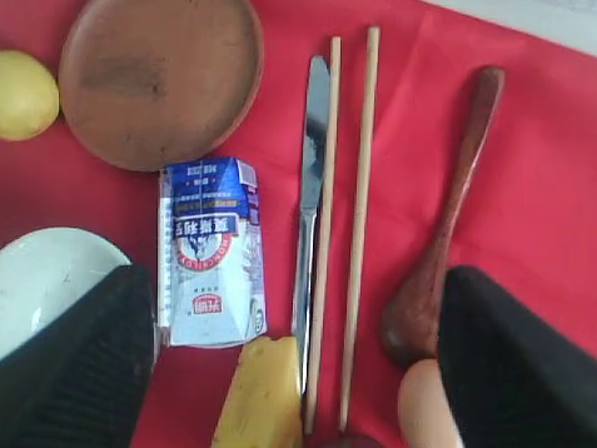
- Would a coin placed midway between the yellow cheese-like block at 259,431 and the lemon be on the left of the lemon in the photo?
= no
- Moving leftward in the image from the yellow cheese-like block at 259,431, is the gripper heading away from or toward the lemon?
= toward
- If the red cloth at 578,218 were dragged vertically to the bottom of the photo, would the bottom-left quarter contain it?
= no
- Is it false that the red cloth at 578,218 sits right of the photo's centre?
= no
